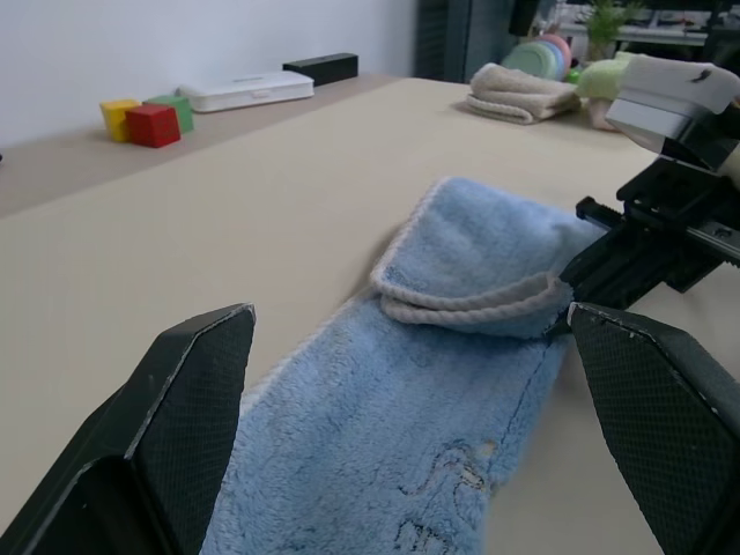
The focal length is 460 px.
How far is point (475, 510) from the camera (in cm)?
16.0
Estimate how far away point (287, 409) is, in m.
0.192
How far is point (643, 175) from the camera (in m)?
0.227
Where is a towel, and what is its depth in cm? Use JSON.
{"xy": [393, 429], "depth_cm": 18.4}
